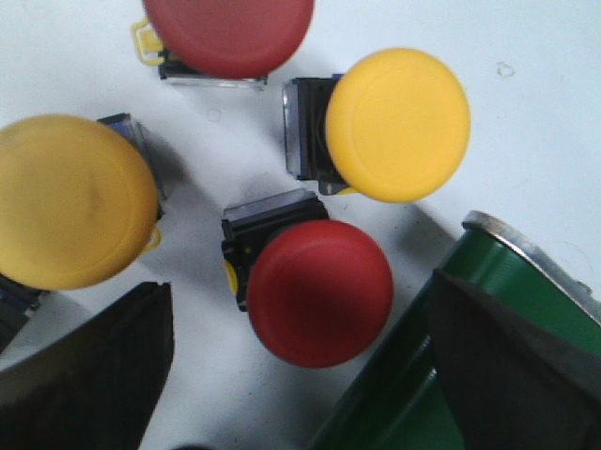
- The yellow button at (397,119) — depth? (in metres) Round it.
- Roughly 0.11 metres.
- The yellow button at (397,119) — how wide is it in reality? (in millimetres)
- About 37 millimetres across.
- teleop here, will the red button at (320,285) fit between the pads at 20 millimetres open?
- no
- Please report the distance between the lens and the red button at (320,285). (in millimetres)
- Maybe 114 millimetres.
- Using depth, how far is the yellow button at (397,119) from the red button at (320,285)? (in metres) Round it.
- It's about 0.05 metres.
